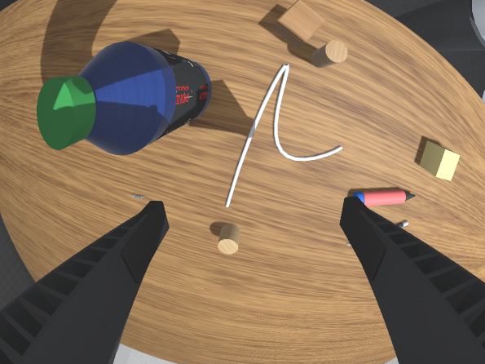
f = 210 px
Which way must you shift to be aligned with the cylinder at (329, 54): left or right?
right

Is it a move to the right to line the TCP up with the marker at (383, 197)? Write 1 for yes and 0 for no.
1

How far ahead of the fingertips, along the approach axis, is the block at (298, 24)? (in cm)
8.1 cm

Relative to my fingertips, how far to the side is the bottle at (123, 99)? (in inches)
left 2.3 in

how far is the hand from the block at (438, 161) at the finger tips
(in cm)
22.9 cm

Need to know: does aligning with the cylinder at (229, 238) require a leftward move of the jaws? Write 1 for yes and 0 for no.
1

